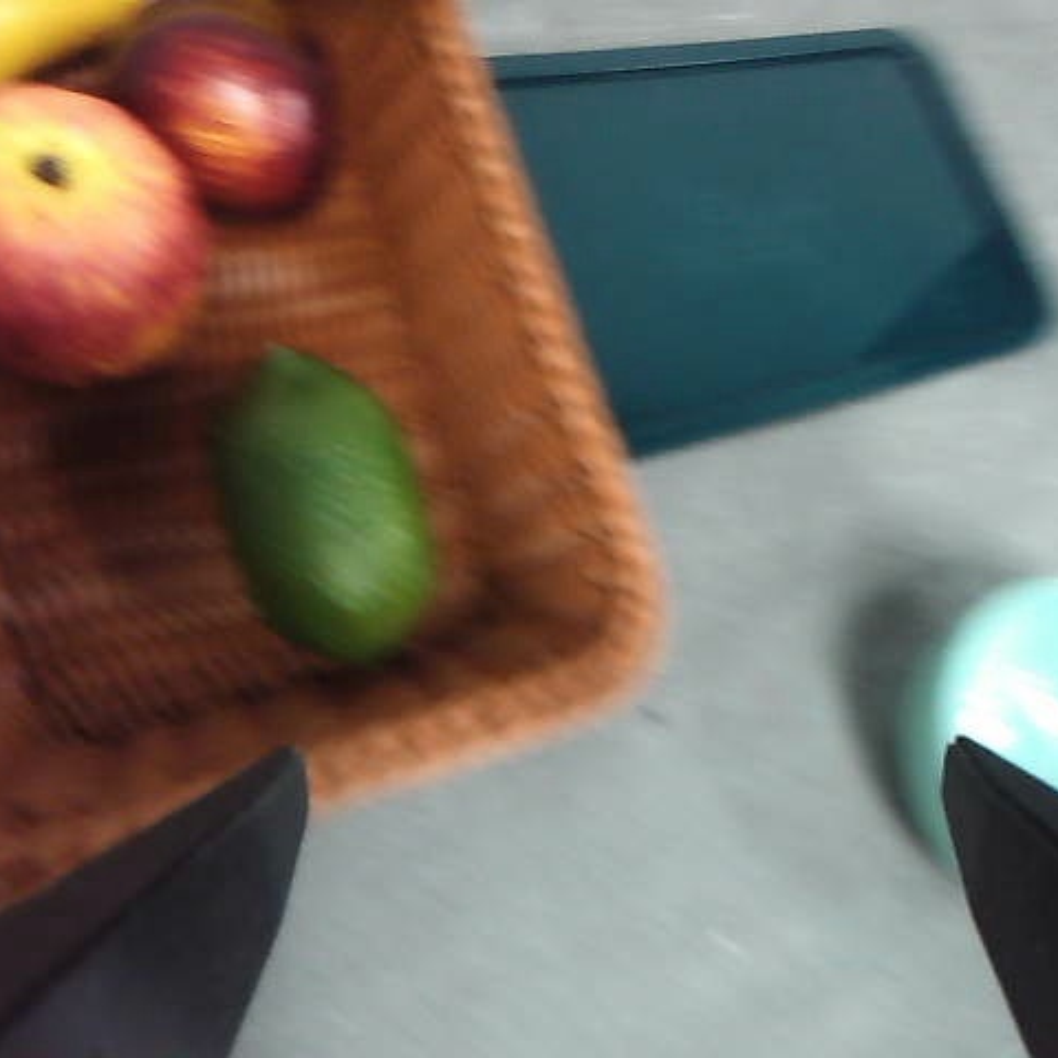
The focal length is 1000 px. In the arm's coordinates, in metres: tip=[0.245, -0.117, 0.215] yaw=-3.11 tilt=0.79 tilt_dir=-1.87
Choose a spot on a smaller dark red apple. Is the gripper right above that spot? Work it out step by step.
Smaller dark red apple: pixel (230, 106)
Spot straight below the gripper: (429, 863)
Offset right in the picture ≈ -0.077 m
Offset up in the picture ≈ 0.191 m
Picture right, in the arm's axes = (cos(yaw), sin(yaw)) = (cos(-3.11), sin(-3.11)) = (-1.000, -0.032)
Picture up, in the arm's axes = (-sin(yaw), cos(yaw)) = (0.032, -1.000)
Move = offset right * picture right + offset up * picture up = -0.077 * (-1.000, -0.032) + 0.191 * (0.032, -1.000) = (0.083, -0.189) m
Goal = tip + move = (0.245, -0.117) + (0.083, -0.189) = (0.328, -0.306) m
Length of the move = sqrt(0.083^2 + (-0.189)^2) = 0.206 m
Lined up (within 0.02 m)? 0.206 >= 0.02, so no
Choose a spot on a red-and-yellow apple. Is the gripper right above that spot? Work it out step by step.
Red-and-yellow apple: pixel (51, 230)
Spot straight below the gripper: (429, 863)
Offset right in the picture ≈ -0.109 m
Offset up in the picture ≈ 0.137 m
Picture right, in the arm's axes = (cos(yaw), sin(yaw)) = (cos(-3.11), sin(-3.11)) = (-1.000, -0.032)
Picture up, in the arm's axes = (-sin(yaw), cos(yaw)) = (0.032, -1.000)
Move = offset right * picture right + offset up * picture up = -0.109 * (-1.000, -0.032) + 0.137 * (0.032, -1.000) = (0.113, -0.134) m
Goal = tip + move = (0.245, -0.117) + (0.113, -0.134) = (0.358, -0.251) m
Length of the move = sqrt(0.113^2 + (-0.134)^2) = 0.175 m
Lined up (within 0.02 m)? 0.175 >= 0.02, so no
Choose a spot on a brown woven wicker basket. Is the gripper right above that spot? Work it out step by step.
Brown woven wicker basket: pixel (549, 486)
Spot straight below the gripper: (429, 863)
Offset right in the picture ≈ 0.021 m
Offset up in the picture ≈ 0.103 m
Picture right, in the arm's axes = (cos(yaw), sin(yaw)) = (cos(-3.11), sin(-3.11)) = (-1.000, -0.032)
Picture up, in the arm's axes = (-sin(yaw), cos(yaw)) = (0.032, -1.000)
Move = offset right * picture right + offset up * picture up = 0.021 * (-1.000, -0.032) + 0.103 * (0.032, -1.000) = (-0.018, -0.104) m
Goal = tip + move = (0.245, -0.117) + (-0.018, -0.104) = (0.227, -0.221) m
Length of the move = sqrt((-0.018)^2 + (-0.104)^2) = 0.106 m
Lined up (within 0.02 m)? 0.106 >= 0.02, so no
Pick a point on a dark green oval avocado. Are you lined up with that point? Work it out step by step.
Dark green oval avocado: pixel (325, 508)
Spot straight below the gripper: (429, 863)
Offset right in the picture ≈ -0.041 m
Offset up in the picture ≈ 0.081 m
Picture right, in the arm's axes = (cos(yaw), sin(yaw)) = (cos(-3.11), sin(-3.11)) = (-1.000, -0.032)
Picture up, in the arm's axes = (-sin(yaw), cos(yaw)) = (0.032, -1.000)
Move = offset right * picture right + offset up * picture up = -0.041 * (-1.000, -0.032) + 0.081 * (0.032, -1.000) = (0.044, -0.080) m
Goal = tip + move = (0.245, -0.117) + (0.044, -0.080) = (0.289, -0.197) m
Length of the move = sqrt(0.044^2 + (-0.080)^2) = 0.091 m
Lined up (within 0.02 m)? 0.091 >= 0.02, so no
